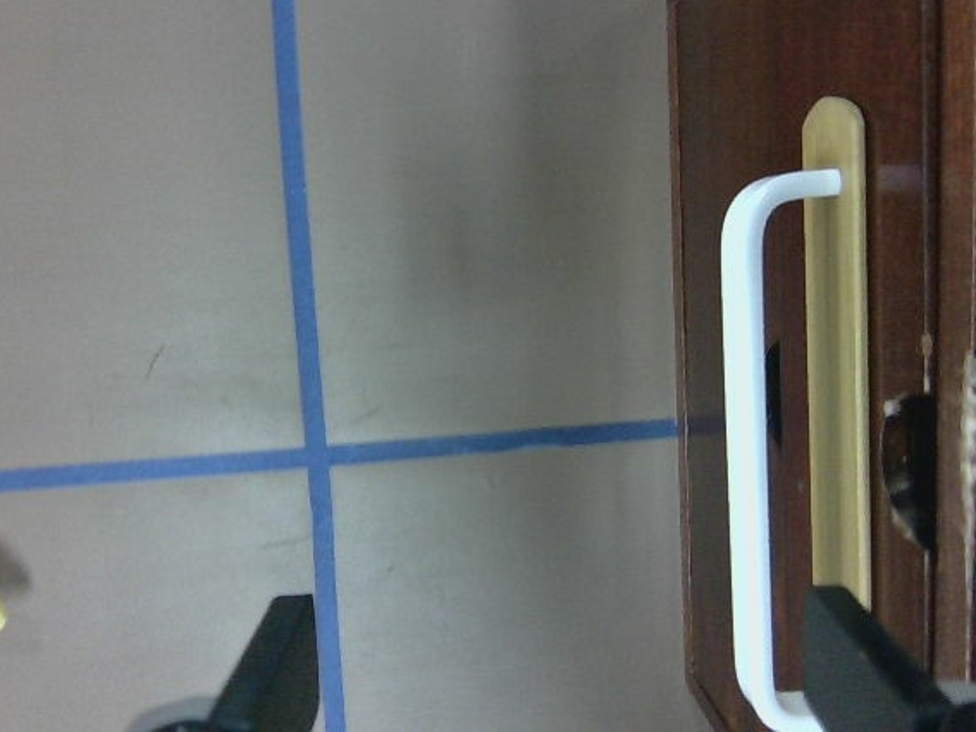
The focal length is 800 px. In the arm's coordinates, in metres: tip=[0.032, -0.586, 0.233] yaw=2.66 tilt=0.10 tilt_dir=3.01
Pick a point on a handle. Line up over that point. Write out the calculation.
Handle: pixel (753, 524)
Where the gripper would land: (475, 405)
Offset right in the image ≈ 0.070 m
Offset up in the image ≈ -0.009 m
Image right, in the arm's axes = (cos(yaw), sin(yaw)) = (cos(2.66), sin(2.66)) = (-0.886, 0.463)
Image up, in the arm's axes = (-sin(yaw), cos(yaw)) = (-0.463, -0.886)
Move = offset right × image right + offset up × image up = 0.070 × (-0.886, 0.463) + (-0.009) × (-0.463, -0.886) = (-0.058, 0.040) m
New position = tip + move = (0.032, -0.586) + (-0.058, 0.040) = (-0.026, -0.546) m
Distance to move = √((-0.058)² + 0.040²) = 0.070 m
Lined up before the move (within 0.02 m)? 0.070 ≥ 0.02, so no
